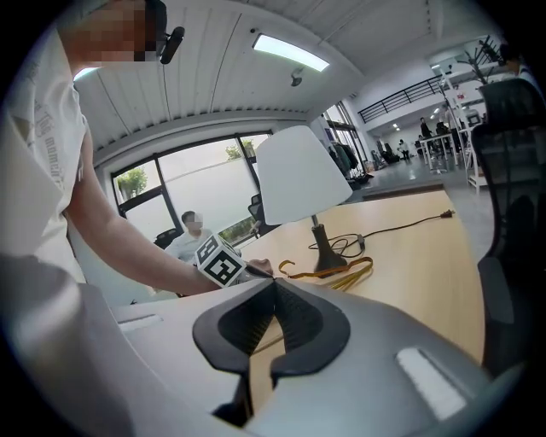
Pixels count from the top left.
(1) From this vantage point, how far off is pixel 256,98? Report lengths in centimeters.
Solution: 198.4 centimeters from the camera.
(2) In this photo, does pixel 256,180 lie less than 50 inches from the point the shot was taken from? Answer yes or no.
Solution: No
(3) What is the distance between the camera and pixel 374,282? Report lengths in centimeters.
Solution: 22.3 centimeters, roughly.
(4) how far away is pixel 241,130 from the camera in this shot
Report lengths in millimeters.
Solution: Somewhere near 2465 millimeters.
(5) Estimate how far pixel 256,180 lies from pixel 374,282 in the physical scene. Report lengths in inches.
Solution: That's roughly 108.1 inches.
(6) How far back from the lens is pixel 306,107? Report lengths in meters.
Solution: Roughly 2.845 meters.
